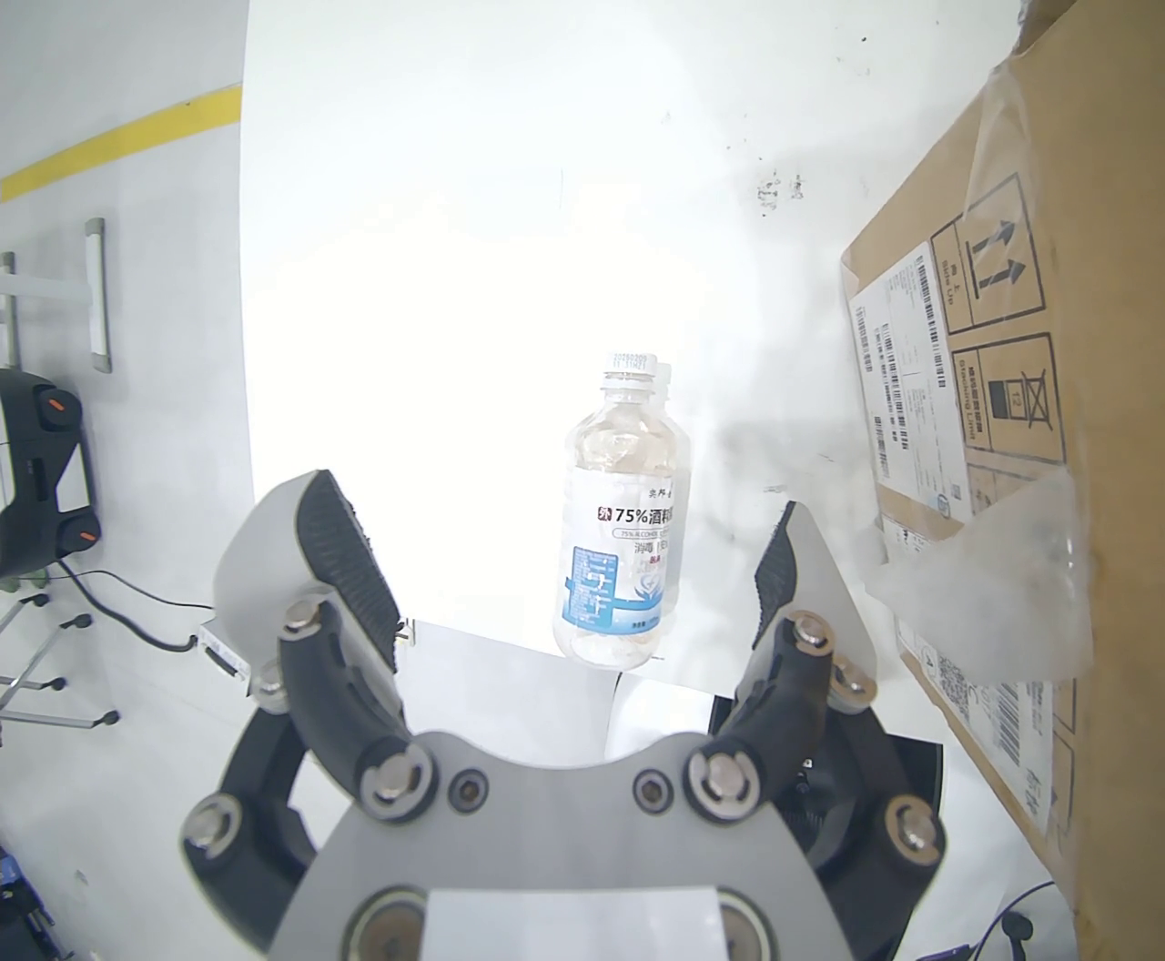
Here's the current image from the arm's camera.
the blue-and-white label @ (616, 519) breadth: 56 millimetres.
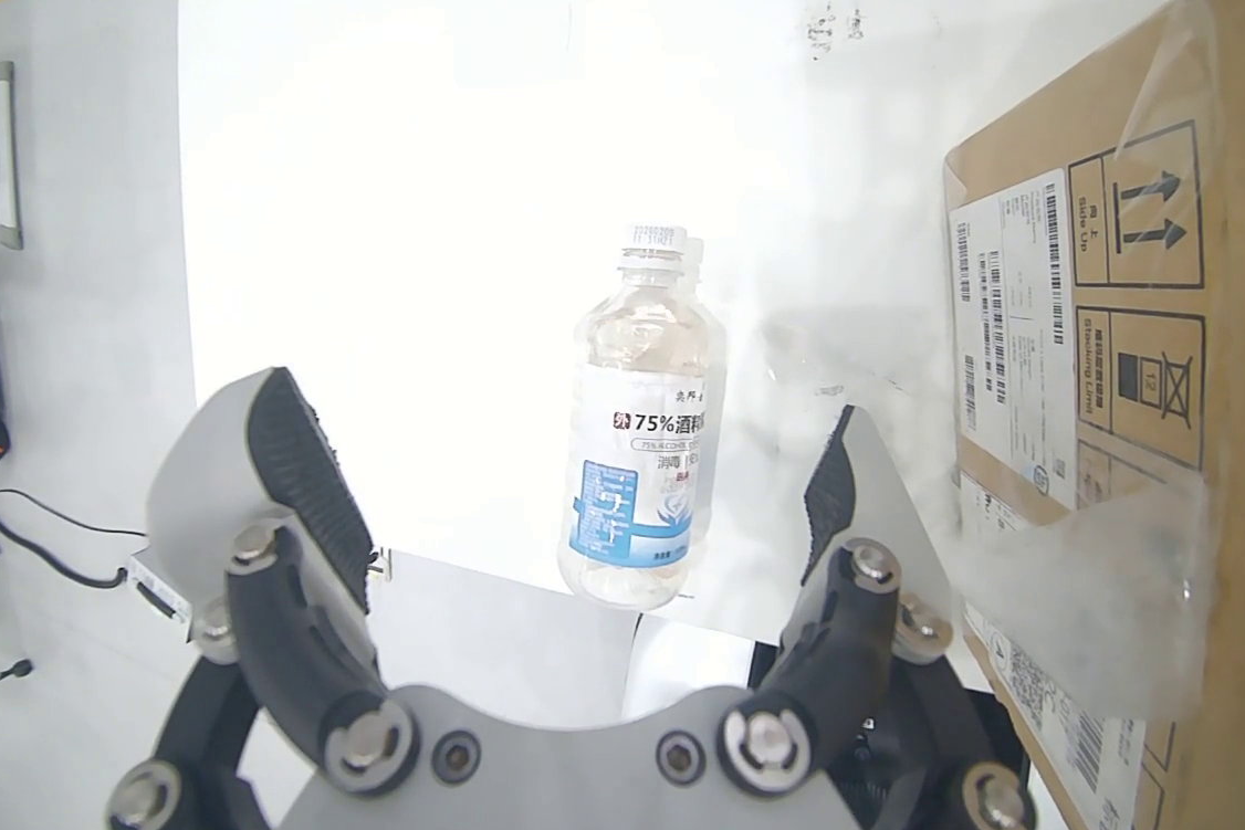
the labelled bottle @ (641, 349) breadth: 58 millimetres.
